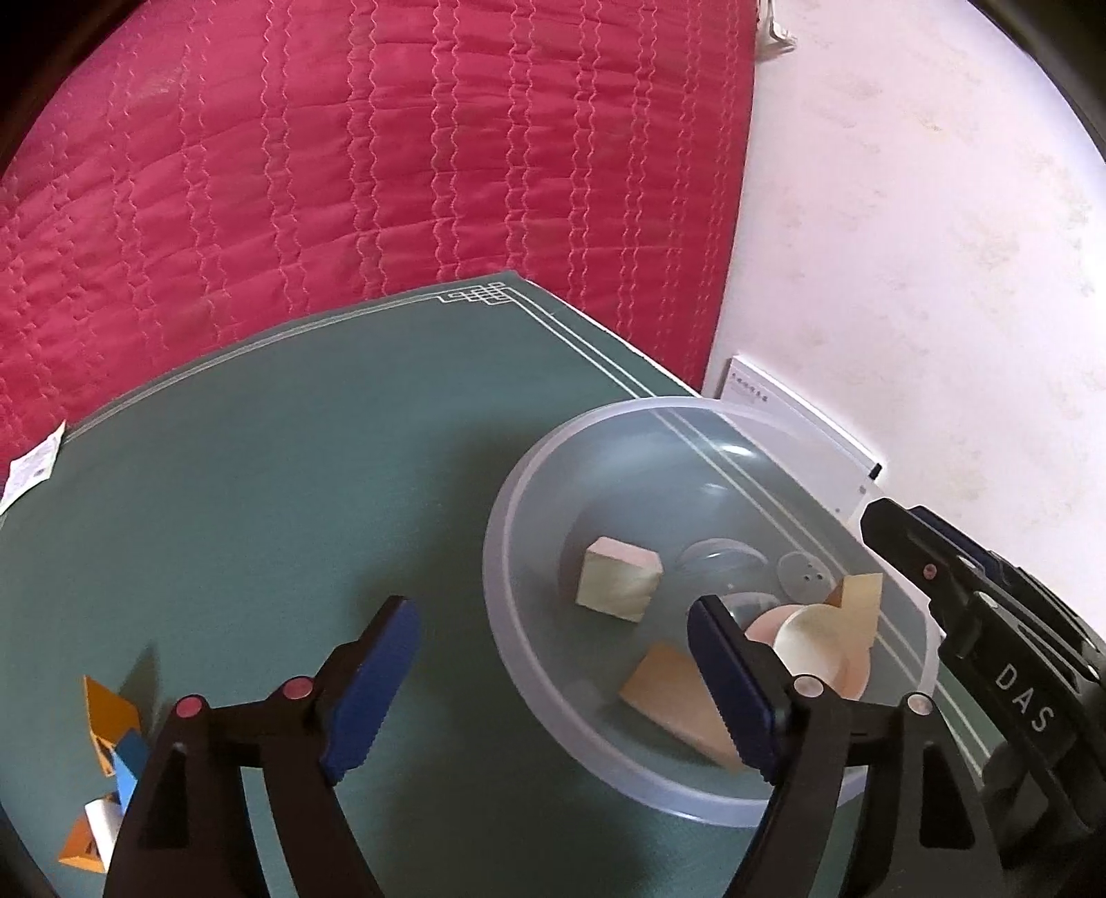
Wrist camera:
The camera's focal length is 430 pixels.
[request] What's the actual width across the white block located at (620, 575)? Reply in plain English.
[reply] For the white block located at (620, 575), the width is 30 millimetres.
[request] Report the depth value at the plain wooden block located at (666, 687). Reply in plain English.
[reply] The scene depth at the plain wooden block located at (666, 687) is 142 millimetres.
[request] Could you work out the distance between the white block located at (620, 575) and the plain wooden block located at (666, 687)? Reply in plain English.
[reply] In the real scene, the white block located at (620, 575) and the plain wooden block located at (666, 687) are separated by 47 millimetres, point to point.
